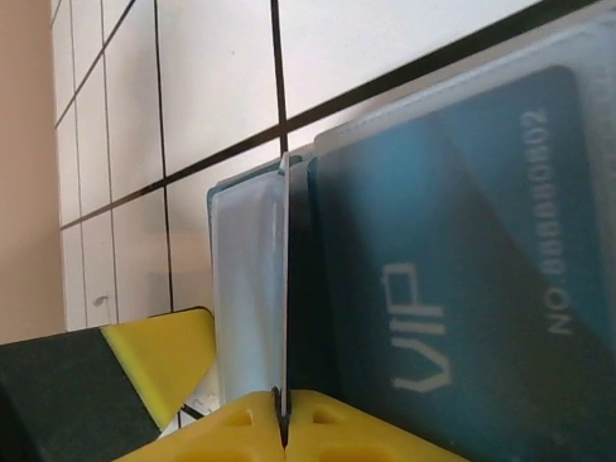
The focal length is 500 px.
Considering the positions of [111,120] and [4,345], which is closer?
[4,345]

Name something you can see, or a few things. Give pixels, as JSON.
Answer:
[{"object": "dark blue VIP card", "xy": [465, 296]}, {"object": "thin pale credit card", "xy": [254, 296]}]

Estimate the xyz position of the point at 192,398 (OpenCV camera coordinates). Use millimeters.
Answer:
(-48, 70, 205)

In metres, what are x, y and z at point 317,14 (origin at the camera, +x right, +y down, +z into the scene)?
(0.002, -0.055, 0.127)

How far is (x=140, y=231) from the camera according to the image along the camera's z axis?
0.837ft

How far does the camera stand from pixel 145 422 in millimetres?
139

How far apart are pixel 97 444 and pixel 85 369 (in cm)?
2.1

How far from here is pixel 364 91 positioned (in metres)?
0.114

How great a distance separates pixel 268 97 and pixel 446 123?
81mm

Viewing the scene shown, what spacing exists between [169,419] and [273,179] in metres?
0.078

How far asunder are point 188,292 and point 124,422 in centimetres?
7.2

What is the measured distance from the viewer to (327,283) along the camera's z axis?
0.336ft

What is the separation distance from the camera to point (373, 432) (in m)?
0.073

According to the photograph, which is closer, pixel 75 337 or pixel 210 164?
pixel 75 337

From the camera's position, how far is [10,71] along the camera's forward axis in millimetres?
522

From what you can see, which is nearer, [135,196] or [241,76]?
[241,76]

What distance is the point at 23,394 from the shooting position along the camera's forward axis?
133mm

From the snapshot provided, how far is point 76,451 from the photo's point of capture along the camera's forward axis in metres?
0.131
